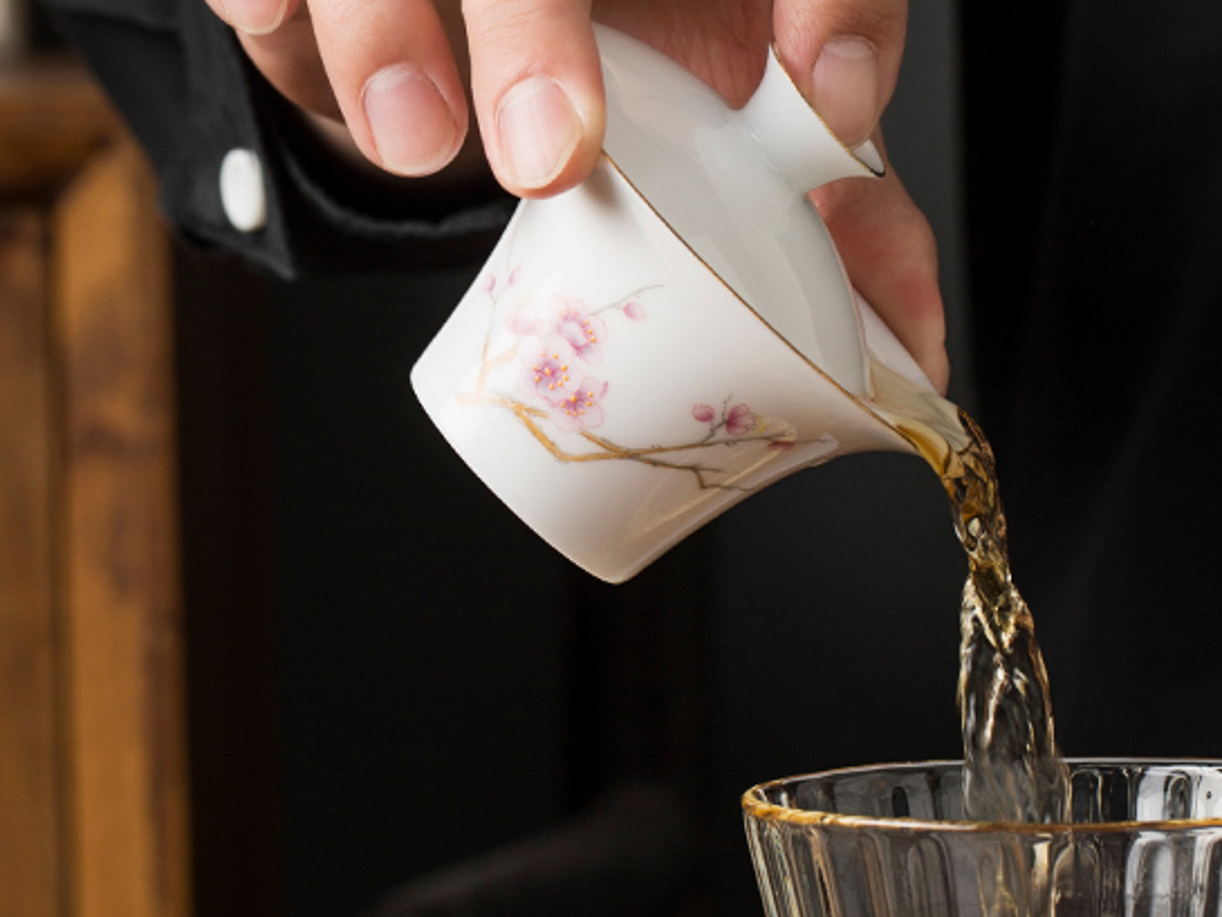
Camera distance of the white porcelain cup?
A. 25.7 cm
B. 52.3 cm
B
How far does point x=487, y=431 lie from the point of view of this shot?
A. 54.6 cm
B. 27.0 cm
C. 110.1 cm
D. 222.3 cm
A
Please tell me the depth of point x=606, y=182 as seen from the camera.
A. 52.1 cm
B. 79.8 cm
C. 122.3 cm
A
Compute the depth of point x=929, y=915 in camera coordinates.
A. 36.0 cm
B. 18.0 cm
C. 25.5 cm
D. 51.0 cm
D
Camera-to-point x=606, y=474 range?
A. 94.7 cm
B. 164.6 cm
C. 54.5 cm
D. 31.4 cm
C
